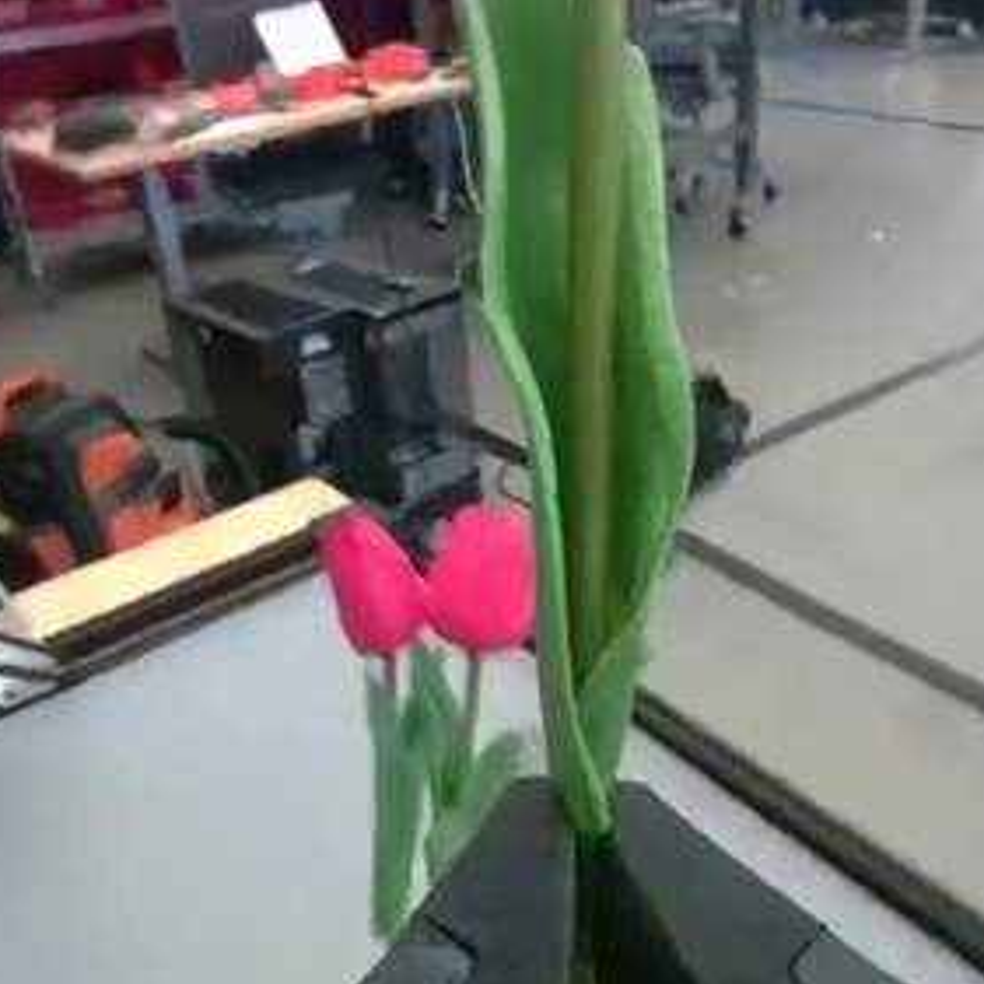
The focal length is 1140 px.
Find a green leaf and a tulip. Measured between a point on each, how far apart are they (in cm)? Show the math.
Green leaf: pixel (397, 782), depth ≈ 37.8 cm
Tulip: pixel (376, 579), depth ≈ 35.7 cm
Gap across the image ≈ 6.7 cm
Depth gap = 37.8 - 35.7 = 2.1 cm
Total distance = sqrt(gap across the image^2 + depth gap^2) = sqrt(6.7^2 + 2.1^2) = 7.0 cm
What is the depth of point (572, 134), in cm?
8.3
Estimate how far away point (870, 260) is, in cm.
390.6
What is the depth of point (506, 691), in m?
0.787
